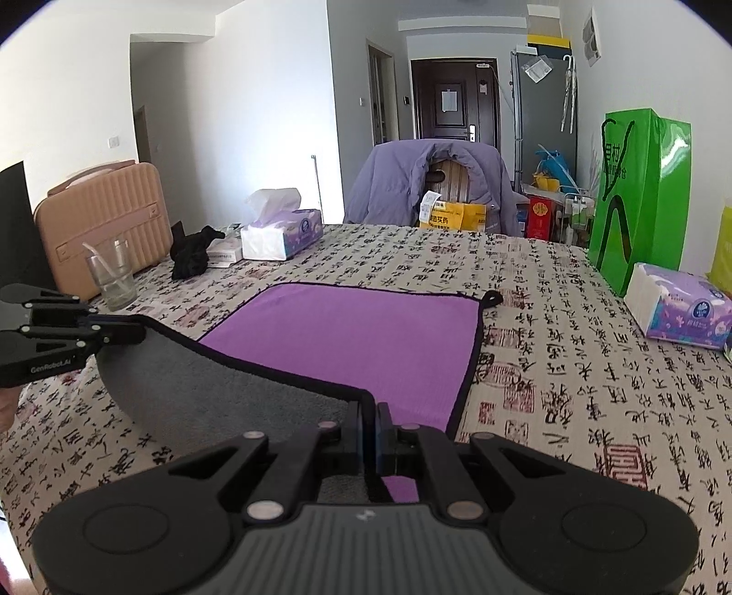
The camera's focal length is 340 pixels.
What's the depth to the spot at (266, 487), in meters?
0.062

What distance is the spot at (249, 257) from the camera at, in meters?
0.587

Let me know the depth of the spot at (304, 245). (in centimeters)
60.8

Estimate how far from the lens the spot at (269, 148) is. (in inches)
110.0

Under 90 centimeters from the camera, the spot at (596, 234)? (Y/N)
Y

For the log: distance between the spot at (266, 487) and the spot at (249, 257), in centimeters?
58.5

